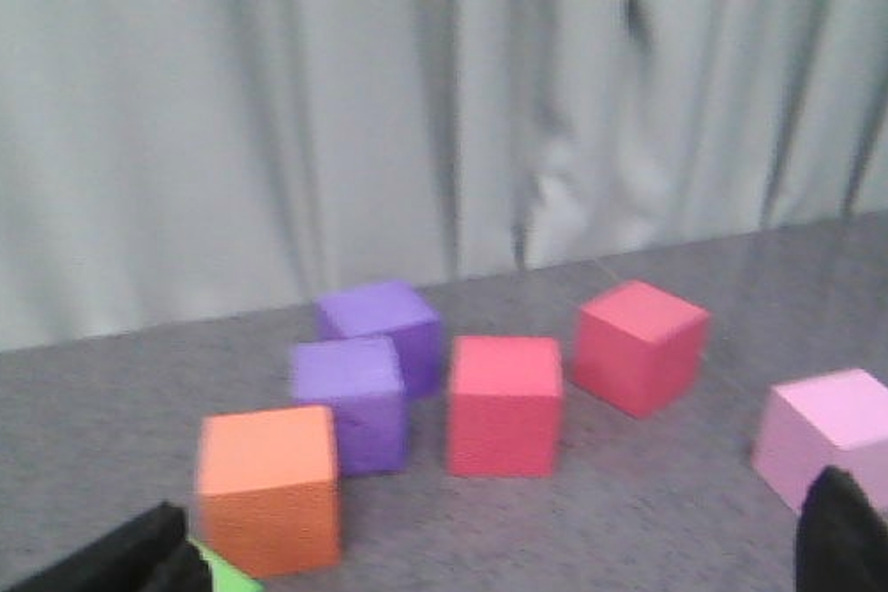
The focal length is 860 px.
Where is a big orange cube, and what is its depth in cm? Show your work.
Pixel: (267, 460)
Endpoints: (260, 410), (276, 572)
Span in pixels = sqrt((276 - 260)^2 + (572 - 410)^2) = 163 px
True span: about 8.2 cm
Distance from the camera = focal length * true span / span in pixels = 860 * 8.2 / 163 = 43.3 cm
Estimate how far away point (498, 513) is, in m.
0.48
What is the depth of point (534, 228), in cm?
73.5
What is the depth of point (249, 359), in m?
0.60
